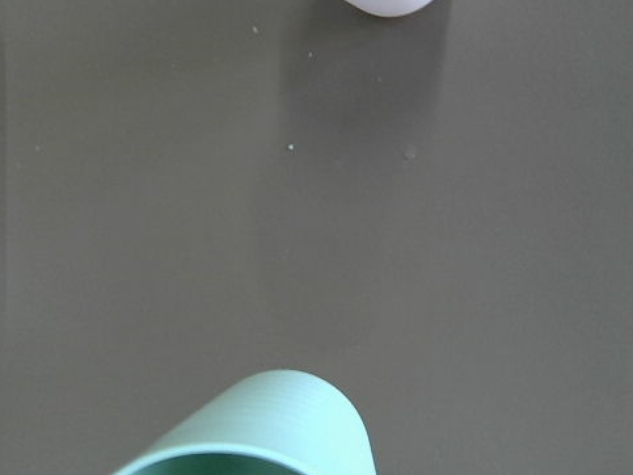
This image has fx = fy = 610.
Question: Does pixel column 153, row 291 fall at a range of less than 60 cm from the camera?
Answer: yes

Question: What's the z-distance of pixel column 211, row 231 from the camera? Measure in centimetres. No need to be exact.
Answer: 32

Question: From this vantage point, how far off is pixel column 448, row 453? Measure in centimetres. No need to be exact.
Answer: 29

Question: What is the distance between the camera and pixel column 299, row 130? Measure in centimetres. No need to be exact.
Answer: 30

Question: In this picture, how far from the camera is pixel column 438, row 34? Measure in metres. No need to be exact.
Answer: 0.27

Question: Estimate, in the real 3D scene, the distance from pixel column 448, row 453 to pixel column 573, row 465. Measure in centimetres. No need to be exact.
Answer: 5

